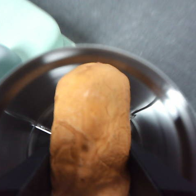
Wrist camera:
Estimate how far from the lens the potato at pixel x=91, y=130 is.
About 8.0 cm

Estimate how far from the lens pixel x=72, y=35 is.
About 29.6 cm

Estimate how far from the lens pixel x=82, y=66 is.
About 9.8 cm

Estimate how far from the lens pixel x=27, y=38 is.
About 19.1 cm

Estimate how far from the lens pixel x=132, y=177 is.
About 9.5 cm

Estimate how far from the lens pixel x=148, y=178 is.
About 7.6 cm

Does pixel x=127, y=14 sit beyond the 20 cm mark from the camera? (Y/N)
Y

